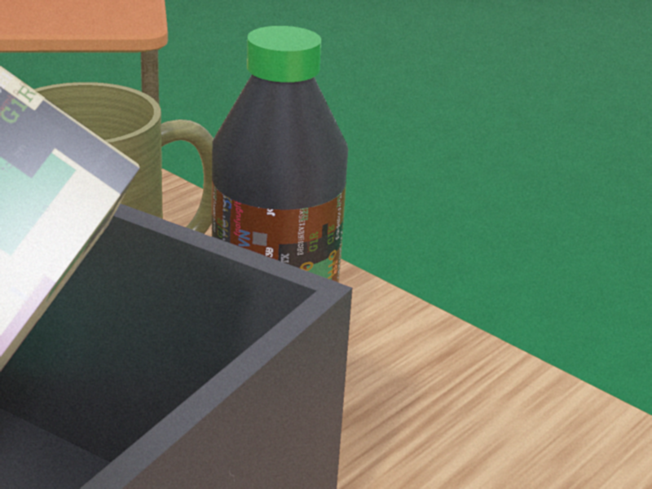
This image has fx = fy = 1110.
Question: Which is nearer to the camera, would you say: point <69, 409> or point <43, 161>?
Answer: Between point <69, 409> and point <43, 161>, the one more in the foreground is point <43, 161>.

Question: Which is nearer to the camera, would you say: point <8, 134> or point <212, 369>?
Answer: Between point <8, 134> and point <212, 369>, the one more in the foreground is point <8, 134>.

Question: Which is nearer to the camera, would you say: point <348, 240> or point <103, 180>?
Answer: Between point <348, 240> and point <103, 180>, the one more in the foreground is point <103, 180>.

Question: What's the distance to point <551, 185> from the camera position (centimetres)?
Answer: In this image, the depth of point <551, 185> is roughly 245 cm.

Question: Distance from point <551, 185> to point <348, 240> (centimetres)?
Answer: As the crow flies, point <348, 240> to point <551, 185> is 53 cm.

Question: Any idea how far point <103, 180> is from point <69, 409> (centimetres)?
Answer: A string stretched from point <103, 180> to point <69, 409> would measure 21 cm.

